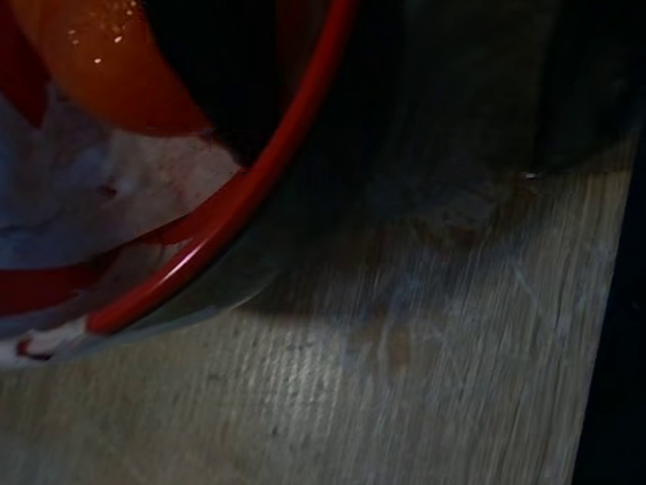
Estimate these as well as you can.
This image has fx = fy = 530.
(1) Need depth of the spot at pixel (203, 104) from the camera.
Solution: 8.4 cm
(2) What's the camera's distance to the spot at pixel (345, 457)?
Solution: 12.0 cm
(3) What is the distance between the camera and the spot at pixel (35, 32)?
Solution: 10.1 cm
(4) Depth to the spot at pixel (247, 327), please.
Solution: 13.4 cm
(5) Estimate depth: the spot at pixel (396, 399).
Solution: 11.7 cm
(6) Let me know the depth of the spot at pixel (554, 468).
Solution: 10.4 cm
